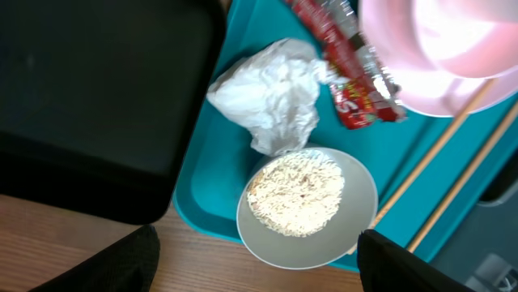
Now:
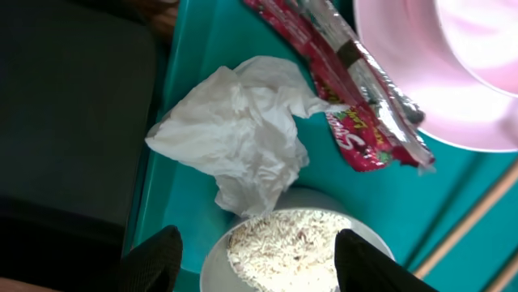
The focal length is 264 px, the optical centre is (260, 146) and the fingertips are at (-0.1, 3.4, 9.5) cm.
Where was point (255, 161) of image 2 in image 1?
[290, 112]
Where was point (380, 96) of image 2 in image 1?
[376, 71]
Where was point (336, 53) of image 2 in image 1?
[348, 40]
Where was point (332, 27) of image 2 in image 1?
[347, 21]
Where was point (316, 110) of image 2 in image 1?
[330, 80]
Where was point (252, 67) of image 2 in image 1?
[284, 46]
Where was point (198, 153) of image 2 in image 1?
[246, 107]
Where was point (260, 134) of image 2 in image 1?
[295, 94]
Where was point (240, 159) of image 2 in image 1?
[278, 111]
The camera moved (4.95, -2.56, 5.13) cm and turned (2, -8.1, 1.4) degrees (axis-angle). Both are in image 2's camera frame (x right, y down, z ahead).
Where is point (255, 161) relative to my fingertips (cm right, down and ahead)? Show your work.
In image 1: (290, 112)
Lens distortion: small
Without the rotation = (290, 112) rotated by (-2, 8.1, -1.4) degrees = (328, 119)
Disparity in x = 328 − 255 = 73 px
Pixels from centre = 328 − 260 = 68 px
Depth = (focal length × move right − pixels from centre × move ahead) / disparity = (264 × 4.95 − 68 × 5.13) / 73 = (1306.8 − 348.84) / 73 = 957.96 / 73 = 13.1 cm
Right of the camera = (x − centre x) × depth / focal length = (255 − 260) × 13.1 / 264 = -0.2 cm
Down from the camera = (y − centre y) × depth / focal length = (161 − 146) × 13.1 / 264 = 0.7 cm
Offset = (right, down, depth) − fingertips = (-0.2, 0.7, 13.1) − (-0.1, 3.4, 9.5) = (-0.1, -2.7, 3.6) cm
Is that point where the fingertips would close? no
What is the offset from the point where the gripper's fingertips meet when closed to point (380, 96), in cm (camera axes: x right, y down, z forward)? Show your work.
In image 1: (376, 71)
Lens distortion: small
Without the rotation = (376, 71) rotated by (-2, 8.1, -1.4) degrees = (420, 72)
Disparity in x = 420 − 380 = 40 px
Pixels from centre = 420 − 260 = 160 px
Depth = (focal length × move right − pixels from centre × move ahead) / disparity = (264 × 4.95 − 160 × 5.13) / 40 = (1306.8 − 820.8) / 40 = 486 / 40 = 12.2 cm
Right of the camera = (x − centre x) × depth / focal length = (380 − 260) × 12.2 / 264 = 5.5 cm
Down from the camera = (y − centre y) × depth / focal length = (96 − 146) × 12.2 / 264 = -2.3 cm
Offset = (right, down, depth) − fingertips = (5.5, -2.3, 12.2) − (-0.1, 3.4, 9.5) = (5.6, -5.7, 2.7) cm
Is that point where the fingertips would close? no
